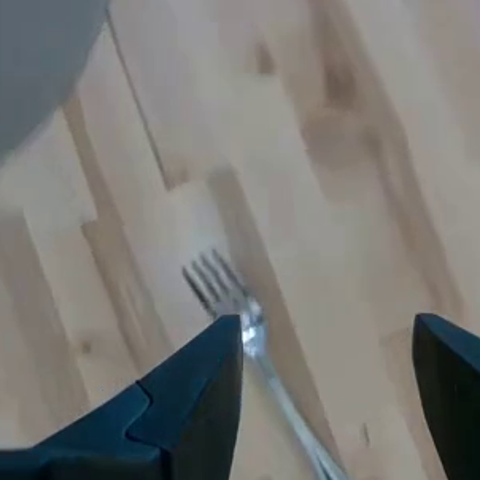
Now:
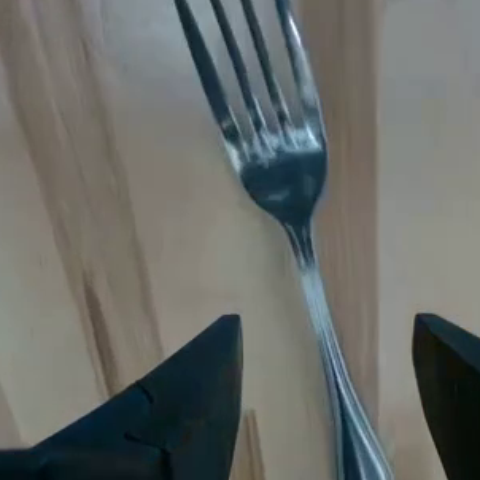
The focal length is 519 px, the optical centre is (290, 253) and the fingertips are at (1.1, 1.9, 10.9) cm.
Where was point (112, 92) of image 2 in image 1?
[163, 316]
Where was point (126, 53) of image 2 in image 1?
[166, 297]
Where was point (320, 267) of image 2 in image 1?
[277, 373]
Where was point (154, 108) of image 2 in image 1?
[181, 318]
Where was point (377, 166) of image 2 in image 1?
[287, 312]
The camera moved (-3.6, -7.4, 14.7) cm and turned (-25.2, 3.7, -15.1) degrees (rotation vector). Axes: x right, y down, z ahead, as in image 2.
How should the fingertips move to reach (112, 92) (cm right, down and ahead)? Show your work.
Match in image 1: (163, 316)
Lens distortion: small
With the camera's turn undone = (163, 316) rotated by (25.2, -3.7, 15.1) degrees = (137, 39)
Parallax in y = 39 - 92 = -53 px
Pixels from centre = 39 - 253 = -214 px
Depth = (focal length * move down - pixels from centre * move ahead) / parallax = (519 * (-7.4) - (-214) * 14.7) / (-53) = (-3840.6 - (-3145.8)) / (-53) = -694.8 / (-53) = 13.1 cm
Right of the camera = (x - centre x) * depth / focal length = (112 - 290) * 13.1 / 519 = -4.5 cm
Down from the camera = (y - centre y) * depth / focal length = (92 - 253) * 13.1 / 519 = -4.1 cm
From the fingertips = (right, down, depth) - fingertips = (-4.5, -4.1, 13.1) - (1.1, 1.9, 10.9) = (-5.6, -6.0, 2.2) cm
Between the fingers? no
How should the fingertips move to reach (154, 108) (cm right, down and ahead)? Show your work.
Match in image 1: (181, 318)
Lens distortion: small
With the camera's turn undone = (181, 318) rotated by (25.2, -3.7, 15.1) degrees = (156, 47)
Parallax in y = 47 - 108 = -61 px
Pixels from centre = 47 - 253 = -206 px
Depth = (focal length * move down - pixels from centre * move ahead) / parallax = (519 * (-7.4) - (-206) * 14.7) / (-61) = (-3840.6 - (-3028.2)) / (-61) = -812.4 / (-61) = 13.3 cm
Right of the camera = (x - centre x) * depth / focal length = (154 - 290) * 13.3 / 519 = -3.5 cm
Down from the camera = (y - centre y) * depth / focal length = (108 - 253) * 13.3 / 519 = -3.7 cm
From the fingertips = (right, down, depth) - fingertips = (-3.5, -3.7, 13.3) - (1.1, 1.9, 10.9) = (-4.6, -5.6, 2.4) cm
Between the fingers? no
